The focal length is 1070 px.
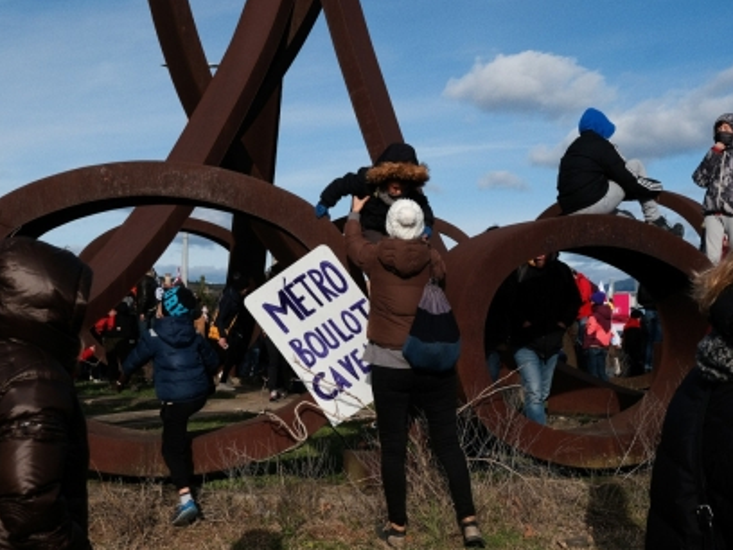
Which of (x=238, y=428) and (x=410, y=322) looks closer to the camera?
(x=410, y=322)

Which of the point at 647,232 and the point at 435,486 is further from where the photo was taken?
the point at 647,232

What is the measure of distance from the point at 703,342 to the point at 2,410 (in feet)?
5.45

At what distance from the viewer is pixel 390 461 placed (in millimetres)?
5378

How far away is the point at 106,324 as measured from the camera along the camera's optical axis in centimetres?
1553

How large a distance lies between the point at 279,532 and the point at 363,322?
4.38 ft

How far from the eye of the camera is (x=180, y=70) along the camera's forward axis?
10231 millimetres

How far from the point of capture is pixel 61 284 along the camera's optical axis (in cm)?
263

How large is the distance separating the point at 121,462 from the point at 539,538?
8.31ft

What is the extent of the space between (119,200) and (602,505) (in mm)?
3454

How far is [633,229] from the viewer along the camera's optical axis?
23.1 feet

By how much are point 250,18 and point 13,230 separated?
3153mm

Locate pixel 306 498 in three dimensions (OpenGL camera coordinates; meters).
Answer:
(-0.34, -1.25, -5.97)

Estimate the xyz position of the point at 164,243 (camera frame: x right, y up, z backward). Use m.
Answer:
(-1.76, 0.27, -9.30)

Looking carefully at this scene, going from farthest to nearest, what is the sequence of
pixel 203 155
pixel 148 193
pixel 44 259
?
pixel 203 155
pixel 148 193
pixel 44 259

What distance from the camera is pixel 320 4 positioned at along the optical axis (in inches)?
354

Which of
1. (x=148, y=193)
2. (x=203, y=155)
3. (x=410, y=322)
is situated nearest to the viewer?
(x=410, y=322)

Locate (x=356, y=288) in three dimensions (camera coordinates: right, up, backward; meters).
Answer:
(-0.06, -0.08, -6.33)

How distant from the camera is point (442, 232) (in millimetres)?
12633

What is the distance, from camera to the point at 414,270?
18.3 ft

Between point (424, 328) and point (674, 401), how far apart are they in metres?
2.79

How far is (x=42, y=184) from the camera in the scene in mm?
6508
